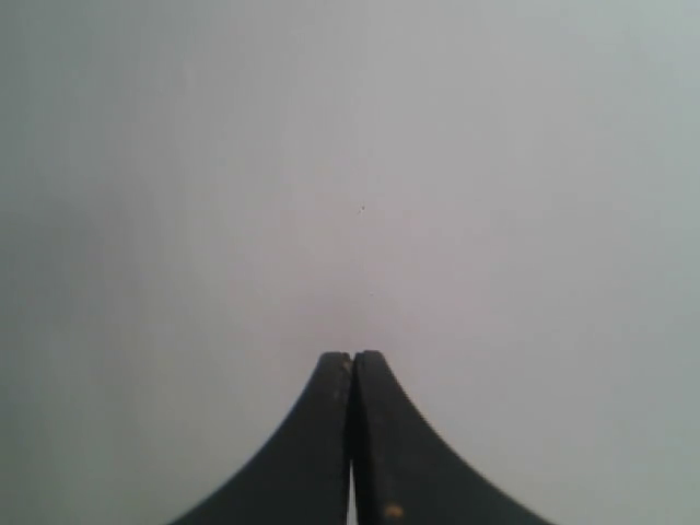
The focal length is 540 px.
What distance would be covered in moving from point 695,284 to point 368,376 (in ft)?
1.078

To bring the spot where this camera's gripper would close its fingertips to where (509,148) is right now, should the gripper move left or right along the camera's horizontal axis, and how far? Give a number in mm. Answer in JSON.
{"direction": "right", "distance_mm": 105}

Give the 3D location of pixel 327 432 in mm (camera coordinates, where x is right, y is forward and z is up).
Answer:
(-3, 83, -30)

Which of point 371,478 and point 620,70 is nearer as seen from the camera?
point 371,478

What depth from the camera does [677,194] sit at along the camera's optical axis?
34.9 cm

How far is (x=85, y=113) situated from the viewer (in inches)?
15.19

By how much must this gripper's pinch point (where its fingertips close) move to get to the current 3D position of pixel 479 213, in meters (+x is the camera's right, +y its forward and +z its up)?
(0.087, 0.242, 0.051)

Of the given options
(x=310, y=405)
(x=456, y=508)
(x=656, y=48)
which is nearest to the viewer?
(x=456, y=508)

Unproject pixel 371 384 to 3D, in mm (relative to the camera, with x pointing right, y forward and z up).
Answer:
(4, 98, -26)

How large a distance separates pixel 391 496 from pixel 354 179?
1.026 ft

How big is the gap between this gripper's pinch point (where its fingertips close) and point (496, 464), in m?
0.285

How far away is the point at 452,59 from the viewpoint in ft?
1.189

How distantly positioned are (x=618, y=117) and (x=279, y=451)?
13.68 inches

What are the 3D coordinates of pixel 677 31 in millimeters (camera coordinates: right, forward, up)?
(210, 346, 133)

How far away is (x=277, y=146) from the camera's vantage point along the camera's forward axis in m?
0.375

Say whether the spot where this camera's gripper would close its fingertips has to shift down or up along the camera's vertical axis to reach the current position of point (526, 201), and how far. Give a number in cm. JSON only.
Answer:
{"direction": "up", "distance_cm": 5.9}

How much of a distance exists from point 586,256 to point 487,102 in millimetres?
121

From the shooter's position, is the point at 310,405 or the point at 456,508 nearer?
the point at 456,508

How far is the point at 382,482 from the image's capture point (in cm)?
6.9

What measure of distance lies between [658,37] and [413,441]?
0.364 m

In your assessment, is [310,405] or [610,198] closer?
[310,405]

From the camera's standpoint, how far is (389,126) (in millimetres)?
367

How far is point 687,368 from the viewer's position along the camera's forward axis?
349 mm

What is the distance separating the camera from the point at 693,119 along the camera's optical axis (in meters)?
0.347

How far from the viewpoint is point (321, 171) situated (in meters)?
0.372

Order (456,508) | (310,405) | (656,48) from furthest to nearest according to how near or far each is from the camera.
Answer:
(656,48) → (310,405) → (456,508)

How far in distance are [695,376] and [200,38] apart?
39.8 cm
